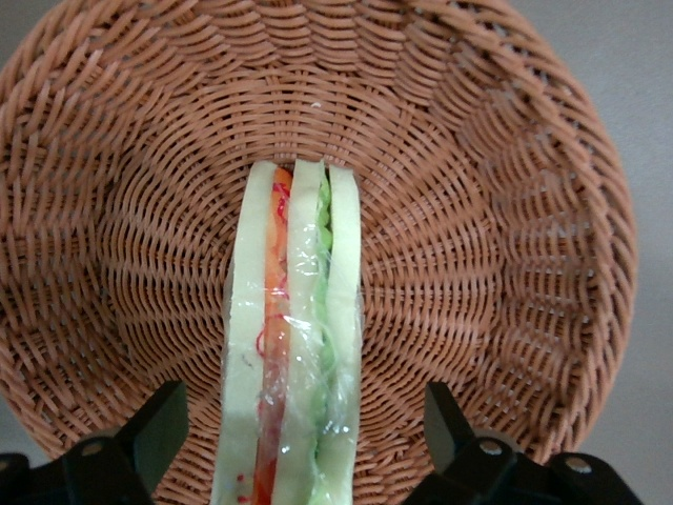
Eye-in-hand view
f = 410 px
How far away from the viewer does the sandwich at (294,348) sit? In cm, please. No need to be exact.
14 centimetres.
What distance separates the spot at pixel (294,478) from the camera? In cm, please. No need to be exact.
14 centimetres.
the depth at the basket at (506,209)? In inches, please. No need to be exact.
7 inches.
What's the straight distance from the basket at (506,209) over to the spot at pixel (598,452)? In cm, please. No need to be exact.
17 centimetres.
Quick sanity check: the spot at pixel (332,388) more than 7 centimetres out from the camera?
Yes.
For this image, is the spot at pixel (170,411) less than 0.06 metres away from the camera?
No.
